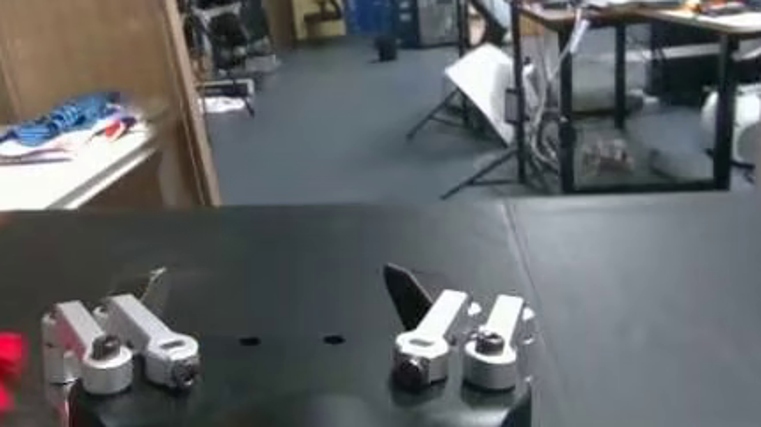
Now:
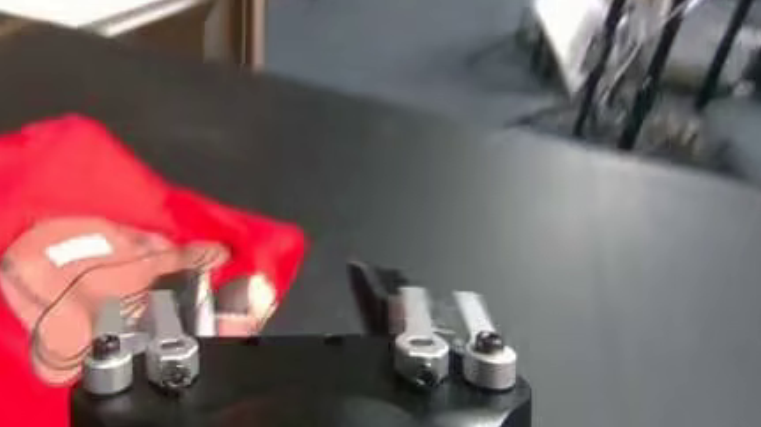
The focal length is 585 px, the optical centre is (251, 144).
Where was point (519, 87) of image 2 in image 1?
[459, 149]
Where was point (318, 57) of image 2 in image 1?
[270, 171]
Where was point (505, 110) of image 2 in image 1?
[453, 174]
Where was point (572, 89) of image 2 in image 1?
[506, 137]
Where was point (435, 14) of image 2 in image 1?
[365, 105]
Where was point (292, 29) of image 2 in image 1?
[239, 152]
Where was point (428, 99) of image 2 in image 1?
[380, 184]
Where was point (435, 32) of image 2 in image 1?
[369, 121]
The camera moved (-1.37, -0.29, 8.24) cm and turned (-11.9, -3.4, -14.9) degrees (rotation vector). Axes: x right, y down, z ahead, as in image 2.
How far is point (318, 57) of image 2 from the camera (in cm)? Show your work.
Same point in image 1: (270, 171)
Lens distortion: small
With the camera's turn undone = (270, 171) rotated by (11.9, 3.4, 14.9) degrees = (313, 59)
Shift in x = 313 - 318 = -5 px, too small to triangulate
Estimated depth ≈ 246.0 cm
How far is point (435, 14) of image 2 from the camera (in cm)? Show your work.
Same point in image 1: (365, 105)
Lens distortion: small
With the camera's turn undone = (365, 105) rotated by (11.9, 3.4, 14.9) degrees = (428, 17)
Shift in x = 428 - 435 = -7 px, too small to triangulate
Estimated depth ≈ 291.4 cm
